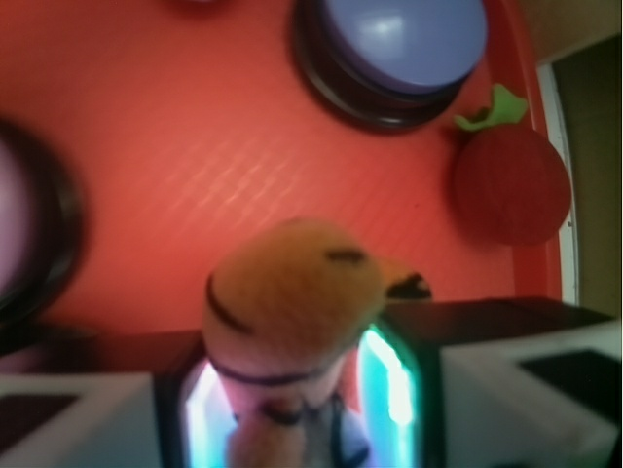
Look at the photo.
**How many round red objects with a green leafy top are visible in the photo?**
One

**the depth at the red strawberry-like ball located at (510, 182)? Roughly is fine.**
Around 124 millimeters

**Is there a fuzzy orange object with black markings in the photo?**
Yes, a fuzzy orange object with black markings is present.

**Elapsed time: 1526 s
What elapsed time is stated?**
1526 s

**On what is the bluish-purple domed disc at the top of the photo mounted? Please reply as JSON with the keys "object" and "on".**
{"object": "bluish-purple domed disc", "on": "black round base"}

